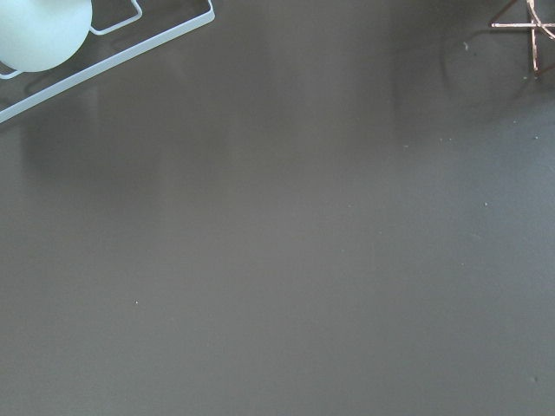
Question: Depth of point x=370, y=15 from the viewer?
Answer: 14.4 in

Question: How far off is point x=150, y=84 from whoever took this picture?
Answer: 14.2 in

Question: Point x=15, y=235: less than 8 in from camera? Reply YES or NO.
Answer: NO

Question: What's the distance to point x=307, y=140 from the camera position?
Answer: 14.3 in

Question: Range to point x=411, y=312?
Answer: 14.2 in

